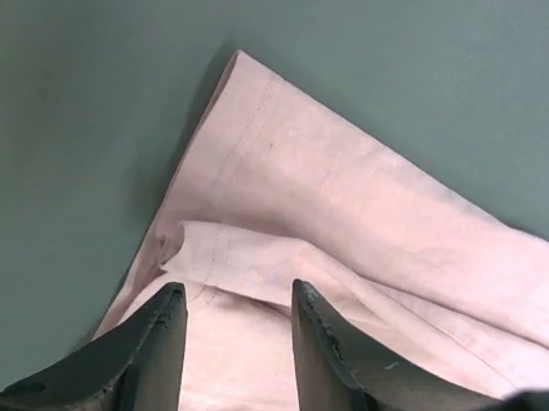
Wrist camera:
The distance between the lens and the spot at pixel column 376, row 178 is 27.9 cm.
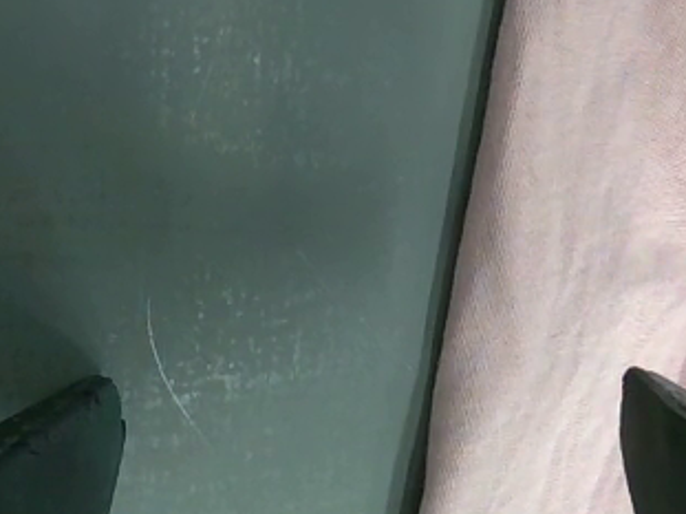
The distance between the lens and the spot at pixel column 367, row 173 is 16.2 cm.
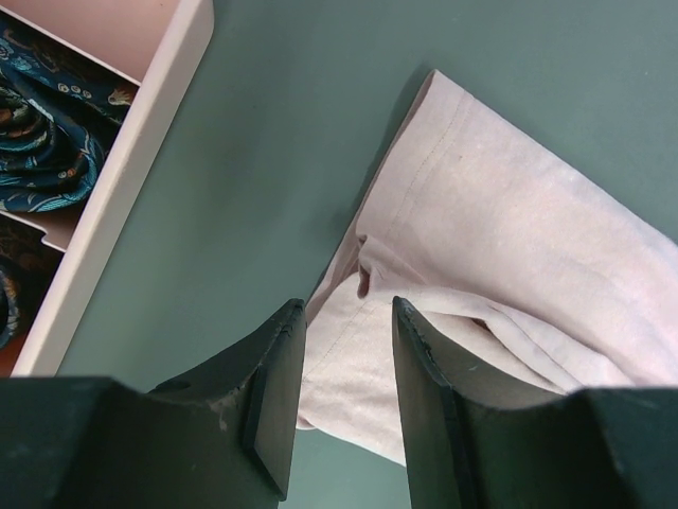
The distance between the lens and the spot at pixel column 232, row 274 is 22.5 cm.
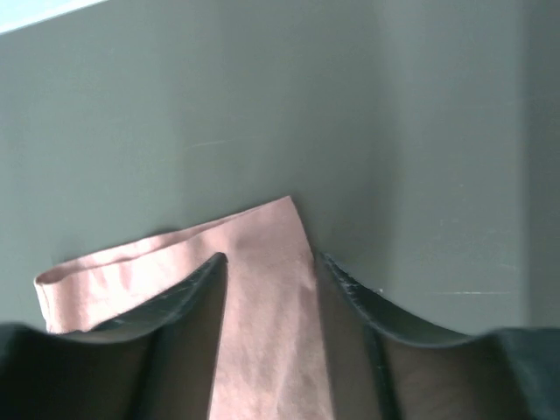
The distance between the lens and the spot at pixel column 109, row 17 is 16.9 cm.
